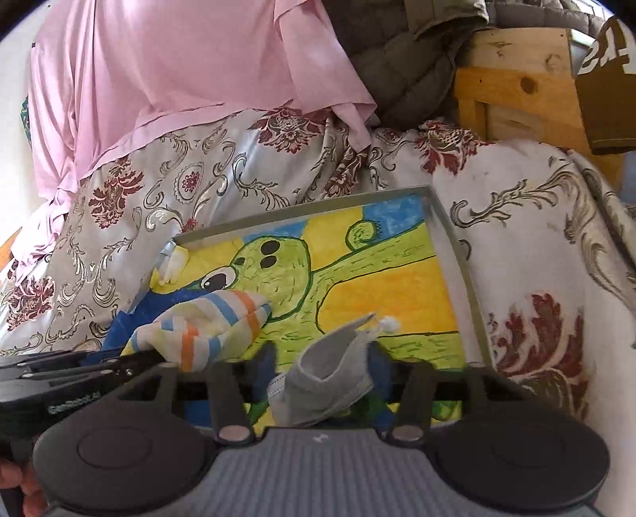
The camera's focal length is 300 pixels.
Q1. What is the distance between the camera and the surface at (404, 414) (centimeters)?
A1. 6.2

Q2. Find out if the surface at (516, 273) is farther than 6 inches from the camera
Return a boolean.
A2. true

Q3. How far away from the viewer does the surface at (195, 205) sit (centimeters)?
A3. 41.1

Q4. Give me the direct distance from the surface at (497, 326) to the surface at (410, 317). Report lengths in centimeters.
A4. 7.1

